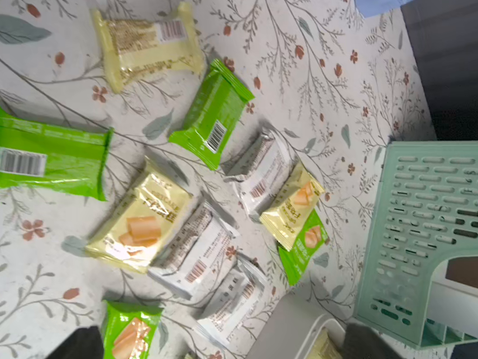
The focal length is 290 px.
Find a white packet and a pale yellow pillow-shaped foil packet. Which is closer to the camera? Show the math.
White packet: pixel (240, 291), depth ≈ 29.3 cm
Pale yellow pillow-shaped foil packet: pixel (144, 47), depth ≈ 22.2 cm
Comparison: 22.2 < 29.3
Closer to the camera: pale yellow pillow-shaped foil packet
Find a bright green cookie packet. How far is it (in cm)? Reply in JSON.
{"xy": [313, 236], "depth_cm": 35.7}
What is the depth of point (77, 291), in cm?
22.7
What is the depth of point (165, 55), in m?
0.23
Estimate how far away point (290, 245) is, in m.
0.33
